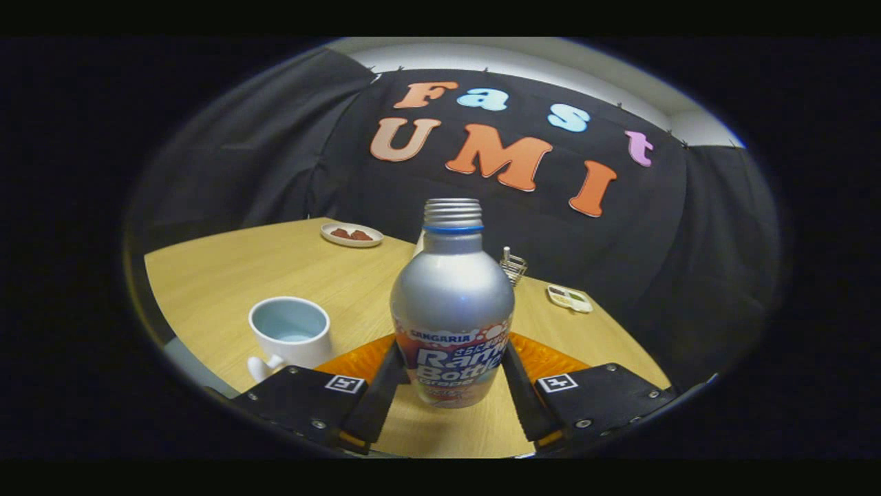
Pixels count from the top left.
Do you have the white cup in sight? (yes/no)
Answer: Yes
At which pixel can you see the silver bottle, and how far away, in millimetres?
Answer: 452,296, 94 millimetres
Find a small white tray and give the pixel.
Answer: 568,298
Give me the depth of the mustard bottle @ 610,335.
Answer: Not found
